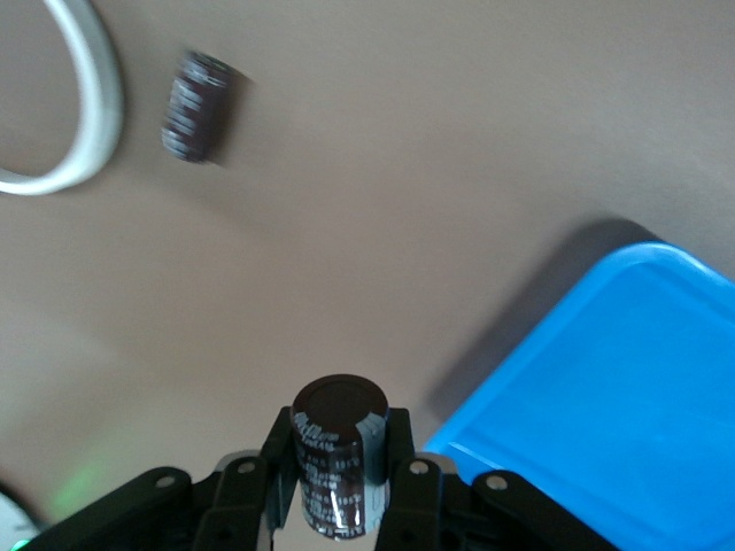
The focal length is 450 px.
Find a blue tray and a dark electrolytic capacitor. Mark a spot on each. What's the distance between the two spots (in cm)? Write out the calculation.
Blue tray: pixel (620, 392), depth ≈ 35.3 cm
Dark electrolytic capacitor: pixel (335, 465), depth ≈ 12.8 cm
Difference across the image ≈ 21.3 cm
Depth difference = 35.3 − 12.8 = 22.5 cm
Straight-line distance = √(difference across the image² + depth difference²) = √(21.3² + 22.5²) = 31.0 cm
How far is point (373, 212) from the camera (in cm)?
31.4
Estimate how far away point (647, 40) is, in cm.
24.9
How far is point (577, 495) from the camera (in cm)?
40.9
